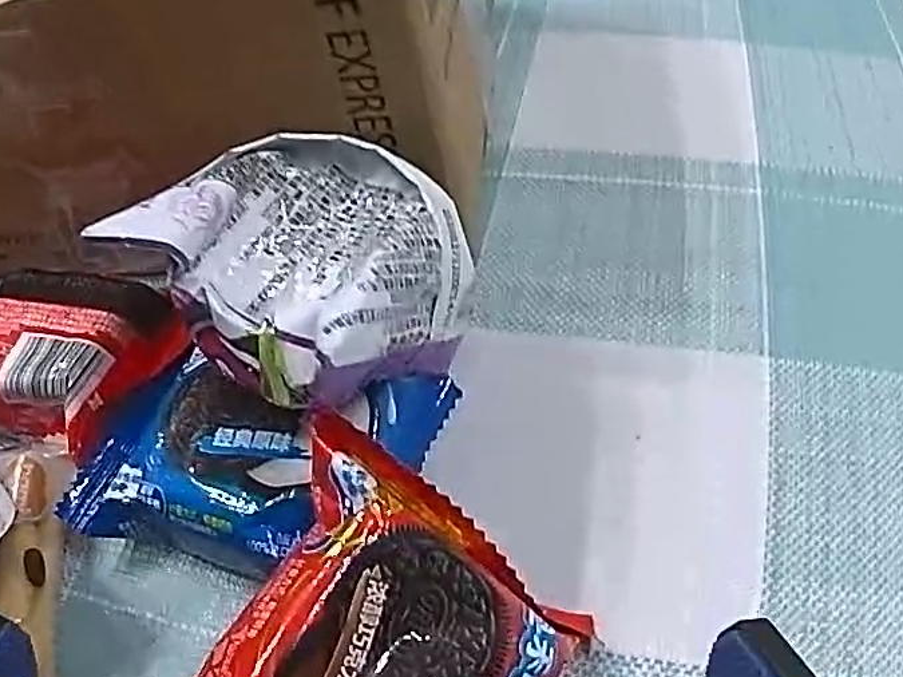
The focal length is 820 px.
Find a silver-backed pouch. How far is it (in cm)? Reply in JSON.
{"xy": [331, 252], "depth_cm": 16.1}
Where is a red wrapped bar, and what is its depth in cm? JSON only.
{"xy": [50, 345], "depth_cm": 21.0}
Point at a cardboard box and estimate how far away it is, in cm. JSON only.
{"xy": [130, 64], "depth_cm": 18.7}
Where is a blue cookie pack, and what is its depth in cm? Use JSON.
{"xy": [197, 479], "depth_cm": 17.8}
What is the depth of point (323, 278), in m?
0.16
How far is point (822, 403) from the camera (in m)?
0.18
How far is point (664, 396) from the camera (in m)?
0.20
